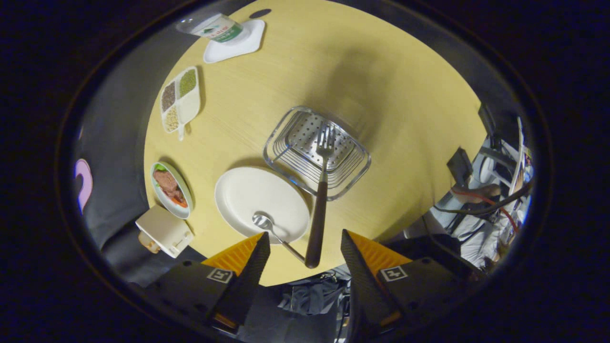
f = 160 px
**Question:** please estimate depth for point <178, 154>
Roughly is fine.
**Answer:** 11 inches

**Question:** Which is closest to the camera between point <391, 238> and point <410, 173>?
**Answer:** point <410, 173>

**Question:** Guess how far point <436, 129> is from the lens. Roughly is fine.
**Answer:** 8 inches

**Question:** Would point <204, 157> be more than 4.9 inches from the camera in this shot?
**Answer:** yes

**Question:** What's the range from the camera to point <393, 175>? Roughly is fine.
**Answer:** 10 inches

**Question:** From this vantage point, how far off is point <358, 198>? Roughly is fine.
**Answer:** 11 inches

